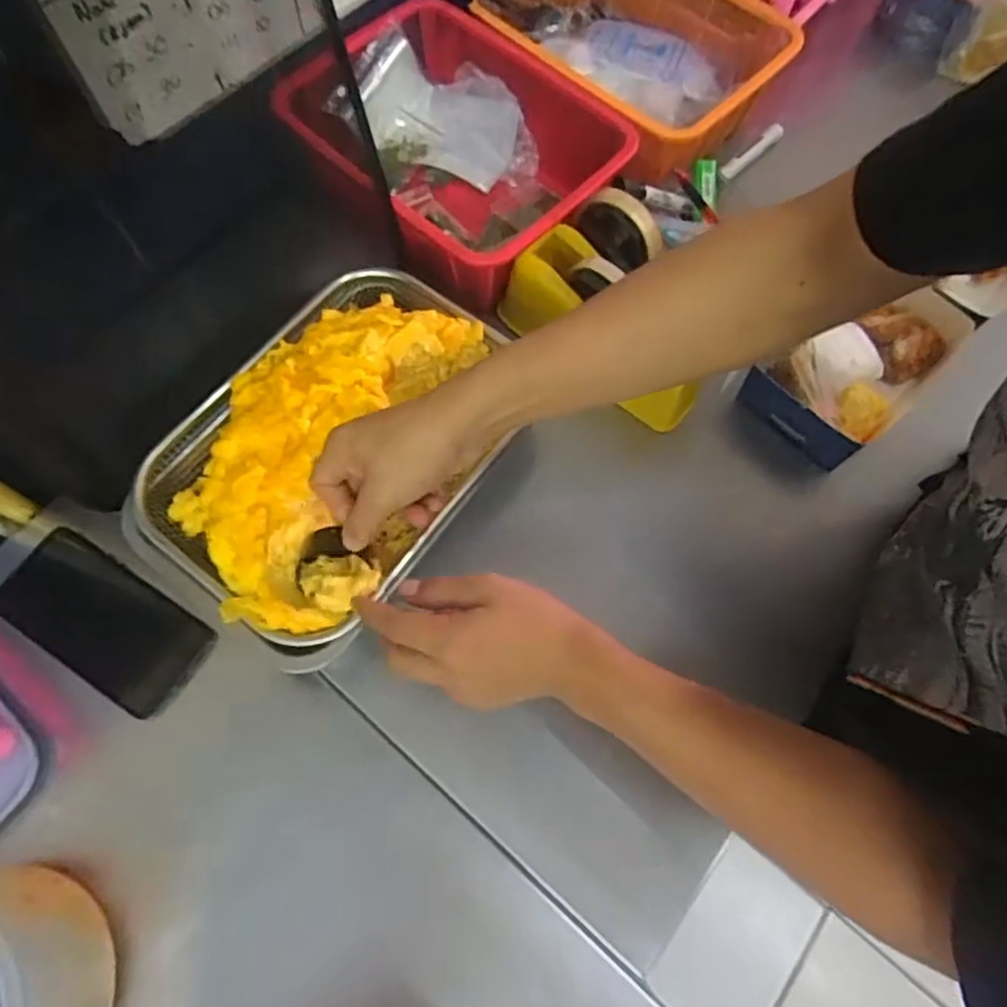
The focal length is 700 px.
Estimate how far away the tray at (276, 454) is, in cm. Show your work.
Edges: (201, 586), (472, 317)
True size across the line of sight ≈ 29.8 cm
Size in the image = √((472 - 201)² + (586 - 317)²) = 382 px
Depth = focal length · true size / size in the image = 700 · 29.8 / 382 = 54.6 cm
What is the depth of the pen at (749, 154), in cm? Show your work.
Edges: (720, 179), (783, 127)
True size across the line of sight ≈ 8.9 cm
Size in the image = √((783 - 720)² + (179 - 127)²) = 82 px
Depth = focal length · true size / size in the image = 700 · 8.9 / 82 = 76.0 cm
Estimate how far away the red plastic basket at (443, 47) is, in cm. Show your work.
Edges: (281, 77), (505, 288)
True size across the line of sight ≈ 30.6 cm
Size in the image = √((505 - 281)² + (288 - 77)²) = 308 px
Depth = focal length · true size / size in the image = 700 · 30.6 / 308 = 69.5 cm
